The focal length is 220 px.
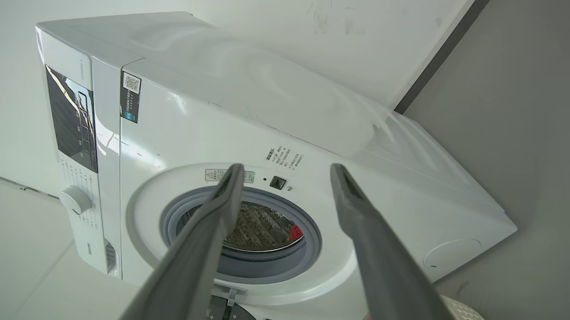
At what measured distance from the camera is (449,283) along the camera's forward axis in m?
0.49

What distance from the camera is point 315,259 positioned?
0.50 meters

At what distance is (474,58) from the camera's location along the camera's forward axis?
0.65 metres

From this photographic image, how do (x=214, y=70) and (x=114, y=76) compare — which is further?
(x=214, y=70)

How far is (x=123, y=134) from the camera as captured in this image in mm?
308

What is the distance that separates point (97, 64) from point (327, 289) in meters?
0.62

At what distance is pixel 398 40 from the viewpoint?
74.4 centimetres

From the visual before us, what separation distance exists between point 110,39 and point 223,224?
352 mm

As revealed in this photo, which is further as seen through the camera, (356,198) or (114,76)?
(114,76)

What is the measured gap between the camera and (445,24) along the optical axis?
702 millimetres

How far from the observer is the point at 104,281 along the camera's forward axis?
1.02 meters

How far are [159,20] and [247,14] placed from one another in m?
0.37

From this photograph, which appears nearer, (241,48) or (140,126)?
(140,126)

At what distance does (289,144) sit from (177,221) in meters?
0.30

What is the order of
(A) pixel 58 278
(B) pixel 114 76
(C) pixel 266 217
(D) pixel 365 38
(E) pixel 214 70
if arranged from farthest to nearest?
(A) pixel 58 278 > (C) pixel 266 217 > (D) pixel 365 38 > (E) pixel 214 70 > (B) pixel 114 76

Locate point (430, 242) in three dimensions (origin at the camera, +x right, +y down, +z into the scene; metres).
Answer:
(0.285, 0.166, 0.413)

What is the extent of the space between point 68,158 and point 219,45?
0.36m

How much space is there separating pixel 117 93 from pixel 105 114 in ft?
0.15

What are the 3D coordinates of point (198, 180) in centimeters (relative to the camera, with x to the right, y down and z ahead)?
(-14.3, 3.9, 37.2)

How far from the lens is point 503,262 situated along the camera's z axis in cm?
41.4

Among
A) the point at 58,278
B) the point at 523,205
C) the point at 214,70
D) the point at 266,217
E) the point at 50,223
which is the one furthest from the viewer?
the point at 50,223

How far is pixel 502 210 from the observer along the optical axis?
1.438 ft

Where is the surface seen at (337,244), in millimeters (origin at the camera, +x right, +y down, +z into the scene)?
(114, 184, 459)
